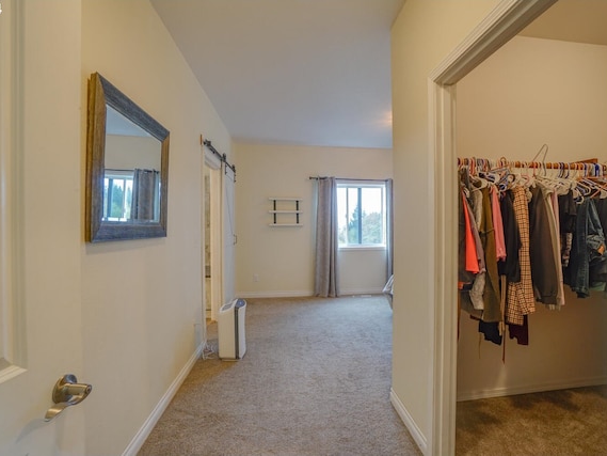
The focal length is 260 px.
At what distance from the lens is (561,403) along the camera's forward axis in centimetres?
180

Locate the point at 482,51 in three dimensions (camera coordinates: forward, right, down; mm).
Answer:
(1051, 706, -696)

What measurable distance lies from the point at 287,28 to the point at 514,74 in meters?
1.55

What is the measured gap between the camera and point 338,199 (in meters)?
4.66

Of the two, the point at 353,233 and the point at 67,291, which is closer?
the point at 67,291

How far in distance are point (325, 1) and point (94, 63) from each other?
4.23 ft

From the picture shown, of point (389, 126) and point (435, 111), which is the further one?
point (389, 126)

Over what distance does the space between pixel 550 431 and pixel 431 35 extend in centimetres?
230

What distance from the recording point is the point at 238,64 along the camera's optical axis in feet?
7.03

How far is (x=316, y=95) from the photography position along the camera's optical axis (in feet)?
8.83

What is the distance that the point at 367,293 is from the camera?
15.1 feet

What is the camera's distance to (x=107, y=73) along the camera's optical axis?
113 cm

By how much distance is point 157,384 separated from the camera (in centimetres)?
159

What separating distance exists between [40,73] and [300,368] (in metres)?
2.31

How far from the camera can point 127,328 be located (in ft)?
4.23

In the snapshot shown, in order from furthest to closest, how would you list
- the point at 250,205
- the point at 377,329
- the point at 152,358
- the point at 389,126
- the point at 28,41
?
1. the point at 250,205
2. the point at 389,126
3. the point at 377,329
4. the point at 152,358
5. the point at 28,41

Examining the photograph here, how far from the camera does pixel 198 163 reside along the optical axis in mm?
2379

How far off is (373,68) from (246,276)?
3398 millimetres

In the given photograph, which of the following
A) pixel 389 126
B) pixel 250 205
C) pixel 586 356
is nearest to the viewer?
pixel 586 356

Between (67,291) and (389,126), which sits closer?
(67,291)

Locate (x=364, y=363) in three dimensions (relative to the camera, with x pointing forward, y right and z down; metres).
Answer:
(2.28, 0.53, 1.19)

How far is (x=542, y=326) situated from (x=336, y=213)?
2.91 metres

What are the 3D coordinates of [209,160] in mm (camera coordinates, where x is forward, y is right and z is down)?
(2826, -1045, -744)
